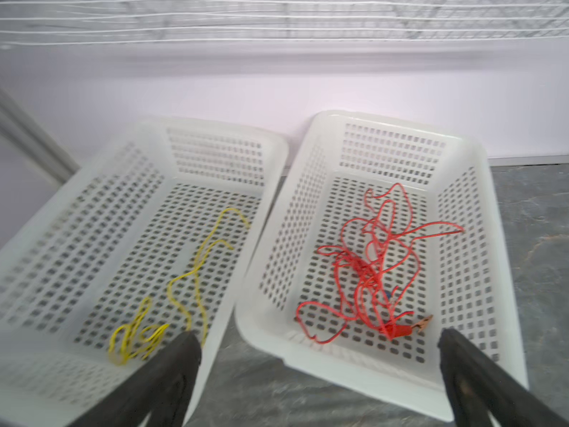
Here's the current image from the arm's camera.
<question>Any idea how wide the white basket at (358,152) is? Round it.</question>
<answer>27cm</answer>
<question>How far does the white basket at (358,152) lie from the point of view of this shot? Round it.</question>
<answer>44cm</answer>
